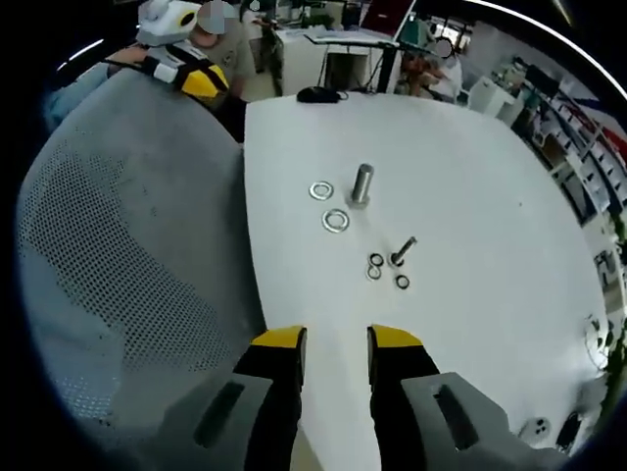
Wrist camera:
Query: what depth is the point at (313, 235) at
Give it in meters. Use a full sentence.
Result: Seen from the camera, the point at (313, 235) lies at a depth of 0.268 meters.
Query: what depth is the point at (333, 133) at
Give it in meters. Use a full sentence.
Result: Seen from the camera, the point at (333, 133) lies at a depth of 0.388 meters.
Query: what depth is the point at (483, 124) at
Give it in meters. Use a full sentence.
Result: Seen from the camera, the point at (483, 124) lies at a depth of 0.577 meters.
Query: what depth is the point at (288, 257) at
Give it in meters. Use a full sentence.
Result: Seen from the camera, the point at (288, 257) lies at a depth of 0.251 meters.
